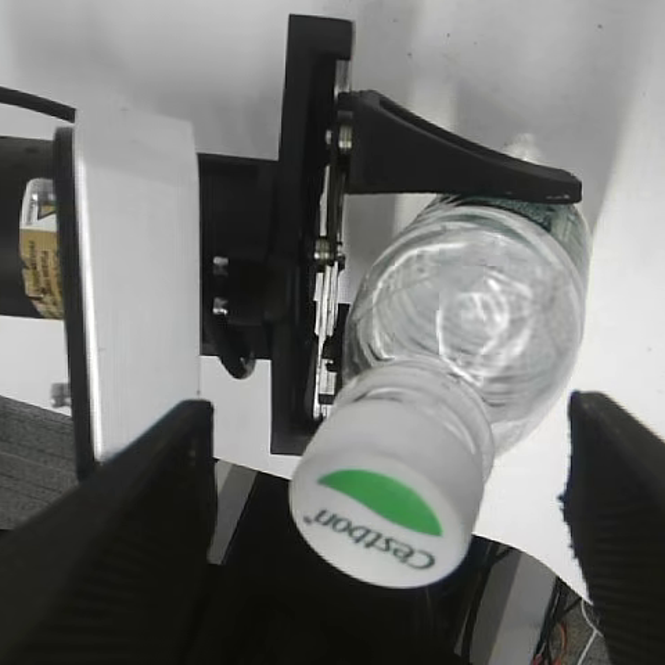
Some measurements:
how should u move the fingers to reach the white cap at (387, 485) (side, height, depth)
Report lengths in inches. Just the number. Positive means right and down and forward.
0.0, 0.1, -0.3
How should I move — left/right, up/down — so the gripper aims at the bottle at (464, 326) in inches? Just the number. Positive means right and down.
0.7, -0.2
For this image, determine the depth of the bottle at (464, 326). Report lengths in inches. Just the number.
6.2
